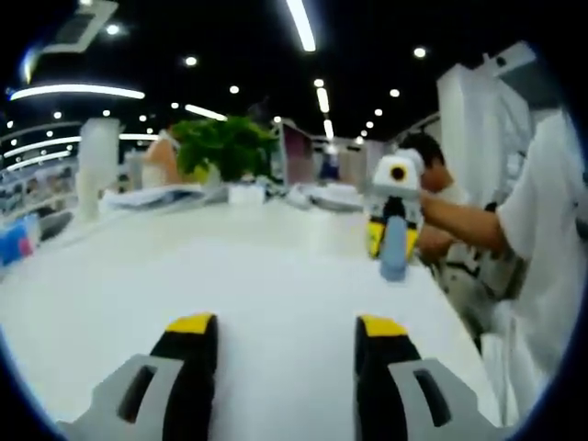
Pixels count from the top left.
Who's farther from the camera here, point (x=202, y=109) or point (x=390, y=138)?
Point (x=390, y=138).

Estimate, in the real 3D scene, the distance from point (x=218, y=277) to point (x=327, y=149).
Roughly 6.57 m.

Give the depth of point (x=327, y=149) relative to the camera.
Roughly 6.06 m.

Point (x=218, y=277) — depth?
Roughly 0.17 m.

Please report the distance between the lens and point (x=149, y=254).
Roughly 0.20 m.

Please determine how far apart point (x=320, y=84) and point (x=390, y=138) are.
Roughly 3.26 m.

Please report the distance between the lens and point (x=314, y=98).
Roughly 3.99 m.

